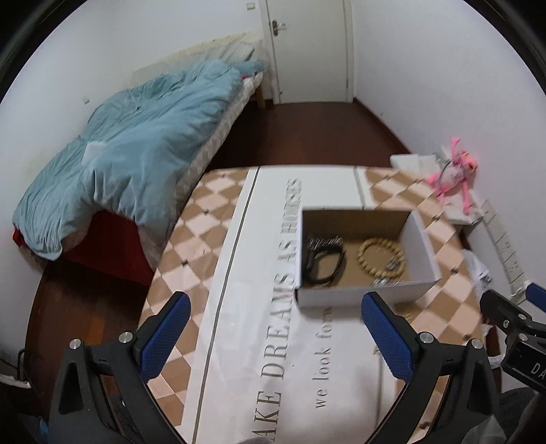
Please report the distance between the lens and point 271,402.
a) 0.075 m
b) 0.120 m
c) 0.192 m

c) 0.192 m

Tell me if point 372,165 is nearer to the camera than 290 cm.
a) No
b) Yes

b) Yes

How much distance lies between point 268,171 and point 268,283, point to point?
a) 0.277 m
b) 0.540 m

a) 0.277 m

